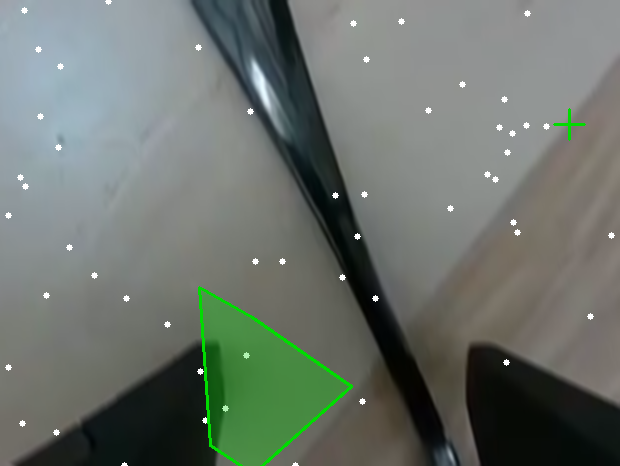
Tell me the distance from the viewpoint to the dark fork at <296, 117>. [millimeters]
93 mm
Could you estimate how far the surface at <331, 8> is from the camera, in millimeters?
93 mm
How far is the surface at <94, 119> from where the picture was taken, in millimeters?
90 mm
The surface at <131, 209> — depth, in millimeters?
91 mm
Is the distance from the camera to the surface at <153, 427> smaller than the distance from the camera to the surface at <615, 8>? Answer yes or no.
yes
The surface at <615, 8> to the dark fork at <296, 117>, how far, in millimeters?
51 mm
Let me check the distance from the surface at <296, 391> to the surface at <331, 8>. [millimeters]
56 mm
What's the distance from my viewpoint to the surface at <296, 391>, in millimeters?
96 mm
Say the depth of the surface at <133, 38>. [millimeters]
90 mm
